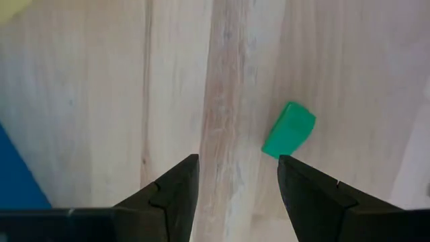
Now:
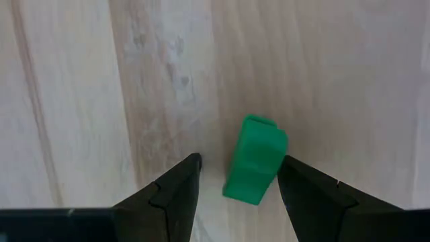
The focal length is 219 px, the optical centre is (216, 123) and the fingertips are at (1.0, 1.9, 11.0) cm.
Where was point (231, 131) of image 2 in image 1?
[276, 109]
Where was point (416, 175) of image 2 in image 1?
[403, 166]
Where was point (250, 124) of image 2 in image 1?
[291, 108]
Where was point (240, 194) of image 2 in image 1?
[273, 152]
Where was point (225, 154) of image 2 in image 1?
[267, 125]
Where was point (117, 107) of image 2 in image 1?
[201, 77]
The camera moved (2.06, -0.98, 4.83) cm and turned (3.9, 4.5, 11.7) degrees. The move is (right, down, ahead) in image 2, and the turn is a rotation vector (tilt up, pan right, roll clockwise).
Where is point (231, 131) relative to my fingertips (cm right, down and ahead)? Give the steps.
Match in image 1: (276, 109)
Lens distortion: small
Corrected for the turn = (276, 109) rotated by (-3.9, -4.5, -11.7) degrees = (255, 114)
Shift in x = 255 - 231 = 24 px
Pixels from centre = 255 - 216 = 39 px
Depth = (focal length × move right - pixels from centre × move ahead) / shift = (219 × 2.06 - 39 × 4.83) / 24 = (451.14 - 188.37) / 24 = 262.77 / 24 = 10.9 cm
Right of the camera = (x - centre x) × depth / focal length = (231 - 216) × 10.9 / 219 = 0.7 cm
Down from the camera = (y - centre y) × depth / focal length = (131 - 123) × 10.9 / 219 = 0.4 cm
Offset = (right, down, depth) - fingertips = (0.7, 0.4, 10.9) - (1.0, 1.9, 11.0) = (-0.3, -1.5, -0.1) cm
Between the fingers? maybe
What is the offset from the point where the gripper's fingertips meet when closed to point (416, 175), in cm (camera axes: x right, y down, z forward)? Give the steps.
Match in image 1: (403, 166)
Lens distortion: small
Corrected for the turn = (403, 166) rotated by (-3.9, -4.5, -11.7) degrees = (383, 143)
Shift in x = 383 - 416 = -33 px
Pixels from centre = 383 - 216 = 167 px
Depth = (focal length × move right - pixels from centre × move ahead) / shift = (219 × 2.06 - 167 × 4.83) / (-33) = (451.14 - 806.61) / (-33) = -355.47 / (-33) = 10.8 cm
Right of the camera = (x - centre x) × depth / focal length = (416 - 216) × 10.8 / 219 = 9.9 cm
Down from the camera = (y - centre y) × depth / focal length = (175 - 123) × 10.8 / 219 = 2.6 cm
Offset = (right, down, depth) - fingertips = (9.9, 2.6, 10.8) - (1.0, 1.9, 11.0) = (8.9, 0.7, -0.2) cm
Between the fingers? no
